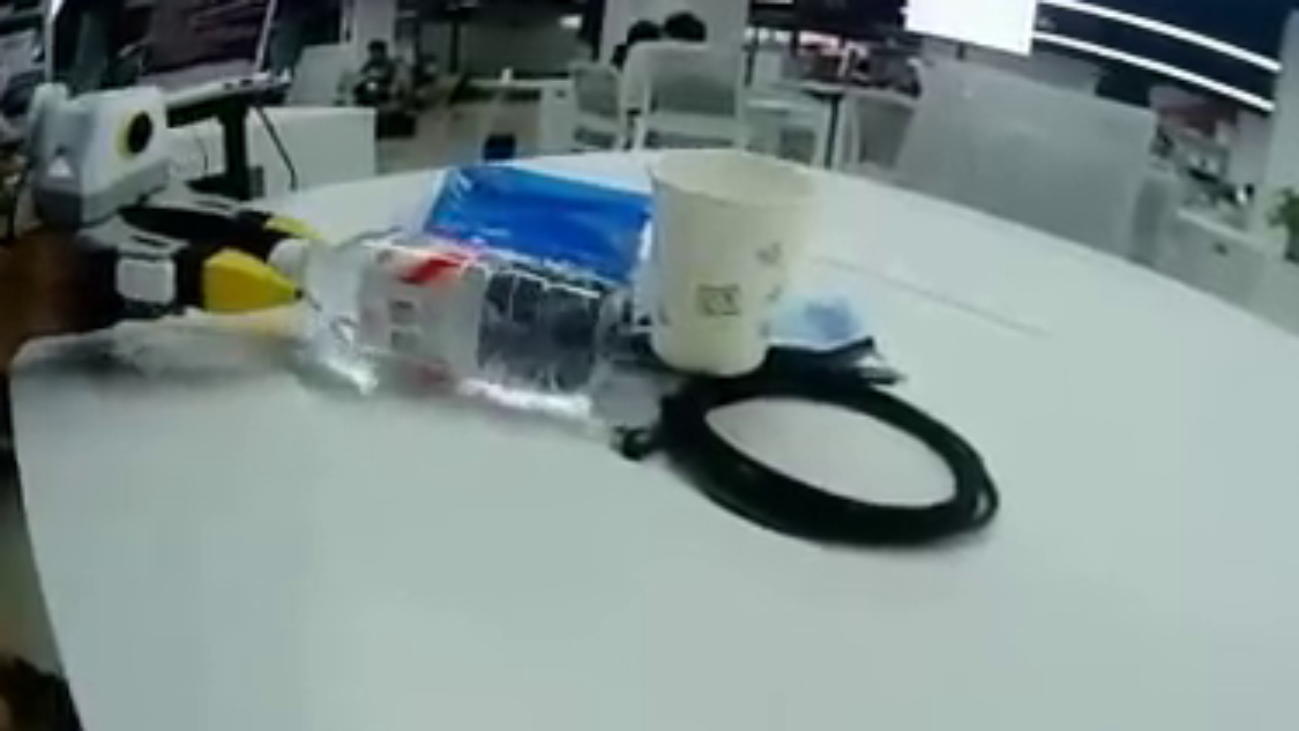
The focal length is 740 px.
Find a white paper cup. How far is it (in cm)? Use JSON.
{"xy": [732, 209], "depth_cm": 26.8}
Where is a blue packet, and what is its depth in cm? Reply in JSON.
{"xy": [542, 216], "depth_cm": 37.4}
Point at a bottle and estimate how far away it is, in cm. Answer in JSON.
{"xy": [417, 306], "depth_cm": 30.5}
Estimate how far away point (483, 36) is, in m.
4.63
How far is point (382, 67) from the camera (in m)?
4.67
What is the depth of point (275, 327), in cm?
37.9
